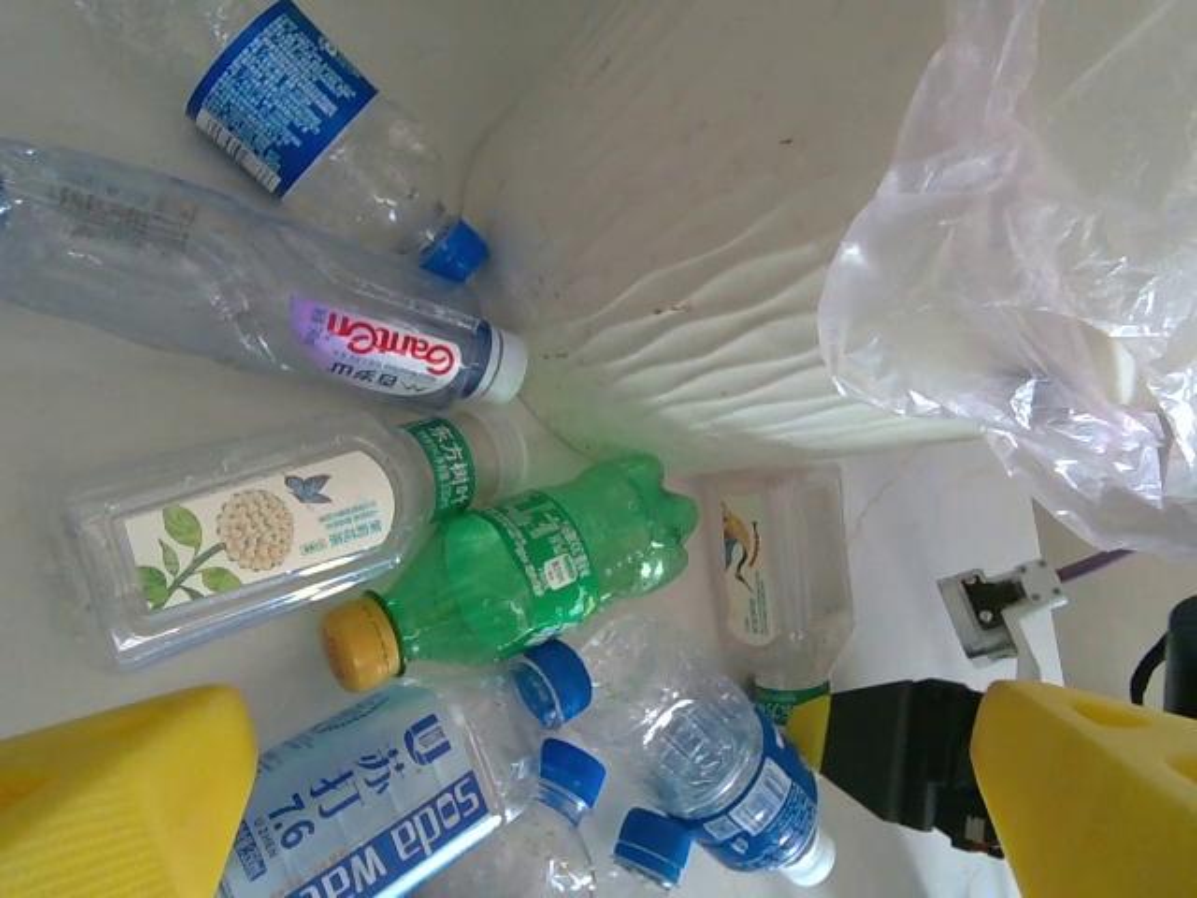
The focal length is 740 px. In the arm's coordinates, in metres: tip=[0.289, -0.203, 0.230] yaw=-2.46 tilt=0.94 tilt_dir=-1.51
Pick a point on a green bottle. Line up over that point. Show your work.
Green bottle: pixel (532, 562)
Going straight down, the gripper lands at: (233, 678)
Error right in the image ≈ 0.083 m
Error up in the image ≈ 0.041 m
Image right, in the arm's axes = (cos(yaw), sin(yaw)) = (cos(-2.46), sin(-2.46)) = (-0.777, -0.630)
Image up, in the arm's axes = (-sin(yaw), cos(yaw)) = (0.630, -0.777)
Move = error right * image right + error up * image up = 0.083 * (-0.777, -0.630) + 0.041 * (0.630, -0.777) = (-0.039, -0.084) m
New position = tip + move = (0.289, -0.203) + (-0.039, -0.084) = (0.250, -0.287) m
Length of the move = sqrt((-0.039)^2 + (-0.084)^2) = 0.093 m
Already lined up (within 0.02 m)? 0.093 >= 0.02, so no
